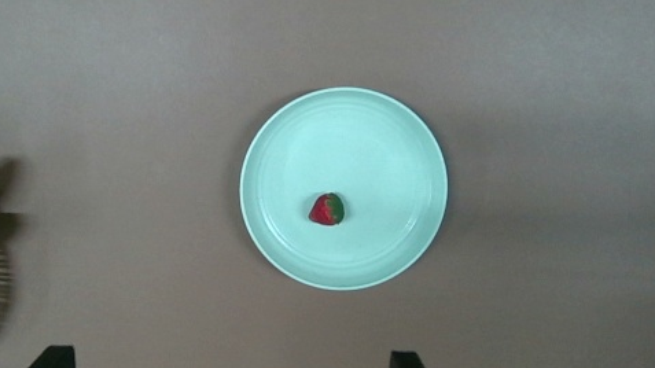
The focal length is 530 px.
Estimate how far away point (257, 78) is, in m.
0.521
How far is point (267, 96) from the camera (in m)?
0.524
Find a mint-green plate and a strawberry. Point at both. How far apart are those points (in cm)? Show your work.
Mint-green plate: at (352, 143), depth ≈ 52.2 cm
Strawberry: at (327, 212), depth ≈ 50.4 cm
Difference in the image plane ≈ 7.1 cm
Depth difference = 52.2 − 50.4 = 1.8 cm
Distance = √(difference in the image plane² + depth difference²) = √(7.1² + 1.8²) = 7.3 cm
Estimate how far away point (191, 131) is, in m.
0.534
